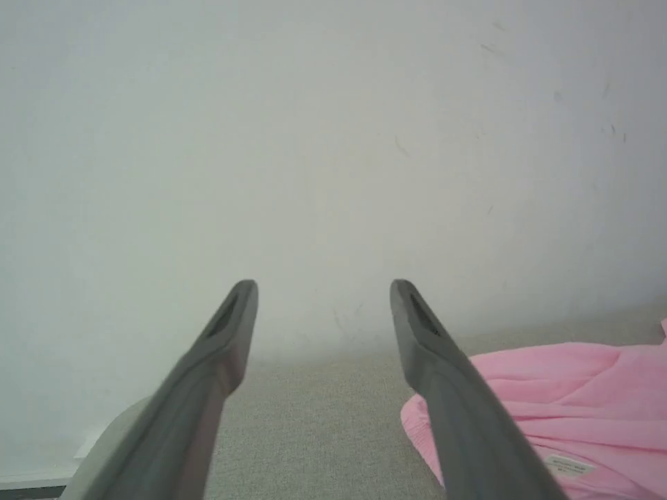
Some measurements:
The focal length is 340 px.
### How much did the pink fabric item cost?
The photo can't show its price

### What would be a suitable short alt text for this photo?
Gripper facing pink cloth by a pale wall

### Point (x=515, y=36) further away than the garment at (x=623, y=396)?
Yes

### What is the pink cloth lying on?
A grey upholstered surface

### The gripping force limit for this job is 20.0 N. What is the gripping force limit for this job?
The gripping force limit is 20.0 N.

